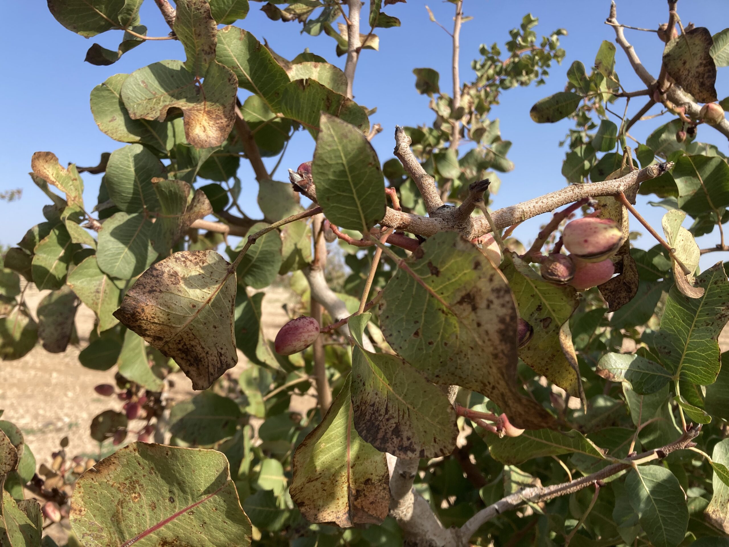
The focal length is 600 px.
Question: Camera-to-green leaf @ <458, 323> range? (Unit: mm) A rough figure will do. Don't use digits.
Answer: one hundred seventy-eight millimetres

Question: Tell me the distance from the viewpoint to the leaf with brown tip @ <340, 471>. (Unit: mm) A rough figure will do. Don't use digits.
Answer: two hundred twelve millimetres

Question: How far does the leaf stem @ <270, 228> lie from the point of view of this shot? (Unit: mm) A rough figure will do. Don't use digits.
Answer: one hundred ninety-one millimetres

